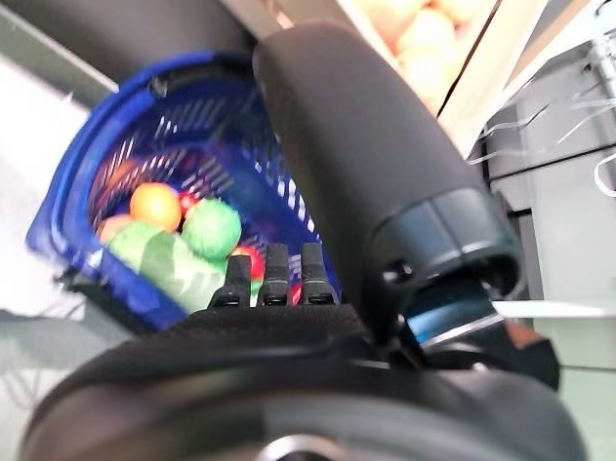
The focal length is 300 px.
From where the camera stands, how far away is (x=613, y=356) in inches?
46.37

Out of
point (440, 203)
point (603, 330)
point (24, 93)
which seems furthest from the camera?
point (603, 330)

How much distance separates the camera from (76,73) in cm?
51.1

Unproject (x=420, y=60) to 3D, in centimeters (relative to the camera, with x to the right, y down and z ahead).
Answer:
(13.9, -21.1, 36.8)

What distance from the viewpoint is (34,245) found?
20.9 centimetres

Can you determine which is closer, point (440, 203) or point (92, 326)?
point (440, 203)

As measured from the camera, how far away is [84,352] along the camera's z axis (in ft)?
1.523

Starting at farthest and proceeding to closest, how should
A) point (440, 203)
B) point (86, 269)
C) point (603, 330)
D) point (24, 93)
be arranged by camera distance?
point (603, 330) > point (24, 93) > point (86, 269) > point (440, 203)

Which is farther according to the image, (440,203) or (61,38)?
(61,38)

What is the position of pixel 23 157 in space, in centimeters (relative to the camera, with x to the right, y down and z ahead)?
(-43.7, -11.3, 45.0)

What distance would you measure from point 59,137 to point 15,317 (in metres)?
0.283

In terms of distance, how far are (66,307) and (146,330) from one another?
326mm

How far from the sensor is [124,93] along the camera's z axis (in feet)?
0.814

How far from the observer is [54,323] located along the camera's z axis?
0.447 meters

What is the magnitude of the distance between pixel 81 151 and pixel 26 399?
0.417 metres

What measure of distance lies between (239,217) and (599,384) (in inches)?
61.83

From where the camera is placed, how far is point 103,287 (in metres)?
0.223

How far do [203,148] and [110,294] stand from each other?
0.296 meters

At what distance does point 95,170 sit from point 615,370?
175.2 cm

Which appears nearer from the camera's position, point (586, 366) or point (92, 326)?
point (92, 326)

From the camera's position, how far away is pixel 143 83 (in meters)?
0.261

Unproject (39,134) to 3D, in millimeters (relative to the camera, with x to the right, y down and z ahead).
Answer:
(-428, -154, 466)

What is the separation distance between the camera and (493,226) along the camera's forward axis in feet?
0.160
